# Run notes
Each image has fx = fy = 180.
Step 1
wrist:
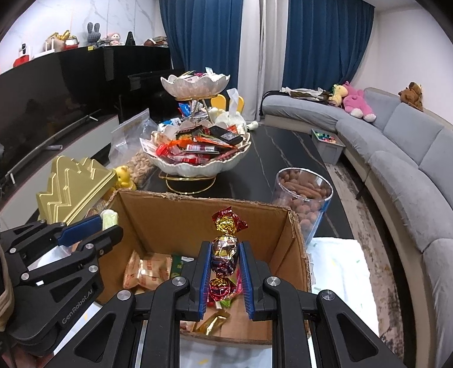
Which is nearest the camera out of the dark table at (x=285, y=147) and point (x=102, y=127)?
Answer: The dark table at (x=285, y=147)
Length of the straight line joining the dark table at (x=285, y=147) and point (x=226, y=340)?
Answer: Around 28 in
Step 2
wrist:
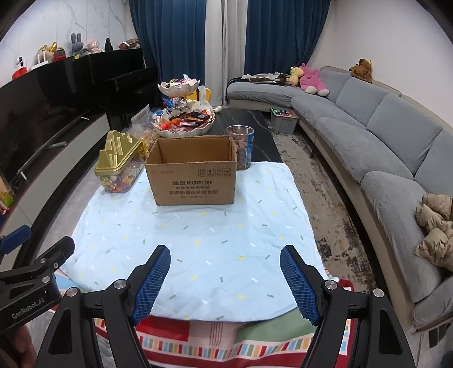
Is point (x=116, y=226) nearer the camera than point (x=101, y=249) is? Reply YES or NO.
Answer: NO
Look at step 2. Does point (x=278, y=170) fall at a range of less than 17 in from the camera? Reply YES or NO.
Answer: NO
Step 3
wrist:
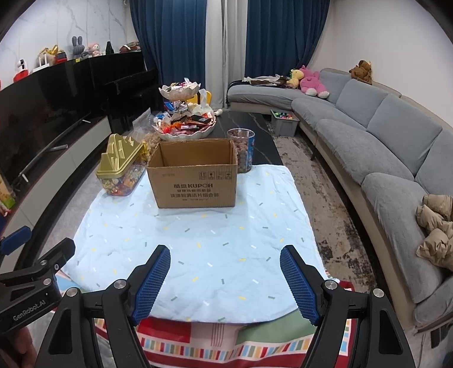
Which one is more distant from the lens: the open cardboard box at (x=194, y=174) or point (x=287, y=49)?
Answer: Point (x=287, y=49)
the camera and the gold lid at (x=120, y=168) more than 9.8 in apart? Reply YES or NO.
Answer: YES
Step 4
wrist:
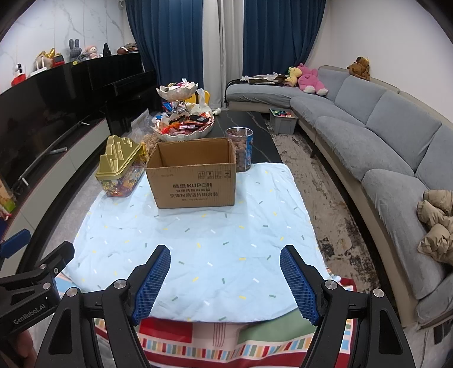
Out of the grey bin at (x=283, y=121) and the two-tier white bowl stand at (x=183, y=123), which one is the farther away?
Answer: The grey bin
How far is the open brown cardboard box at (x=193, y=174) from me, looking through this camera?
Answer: Around 18 in
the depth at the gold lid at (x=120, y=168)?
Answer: Around 21 in
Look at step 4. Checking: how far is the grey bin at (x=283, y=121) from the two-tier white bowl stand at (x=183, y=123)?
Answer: Around 54 in
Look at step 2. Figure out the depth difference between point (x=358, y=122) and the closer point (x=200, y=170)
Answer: Around 36 in
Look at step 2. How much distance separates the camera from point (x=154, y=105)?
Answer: Around 100 in
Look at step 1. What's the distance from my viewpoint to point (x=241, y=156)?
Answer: Around 16 in
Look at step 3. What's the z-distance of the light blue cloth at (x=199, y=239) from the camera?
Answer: Around 18 in
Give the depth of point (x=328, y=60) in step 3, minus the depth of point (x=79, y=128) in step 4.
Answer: 29 in
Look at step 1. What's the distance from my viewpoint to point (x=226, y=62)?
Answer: Around 78 in
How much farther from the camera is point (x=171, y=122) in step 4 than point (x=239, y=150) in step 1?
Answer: 16 in
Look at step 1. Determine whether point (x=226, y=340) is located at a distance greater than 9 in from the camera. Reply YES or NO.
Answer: NO
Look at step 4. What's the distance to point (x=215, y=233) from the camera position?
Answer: Around 18 in
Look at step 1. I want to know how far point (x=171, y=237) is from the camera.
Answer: Around 10 in
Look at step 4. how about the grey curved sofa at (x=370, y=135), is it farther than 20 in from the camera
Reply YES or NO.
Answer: YES
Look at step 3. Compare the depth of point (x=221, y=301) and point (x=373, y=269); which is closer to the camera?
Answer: Point (x=221, y=301)
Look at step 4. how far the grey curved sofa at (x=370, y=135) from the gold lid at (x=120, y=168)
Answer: Around 62 in
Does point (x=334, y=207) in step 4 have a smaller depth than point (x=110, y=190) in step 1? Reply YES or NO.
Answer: NO
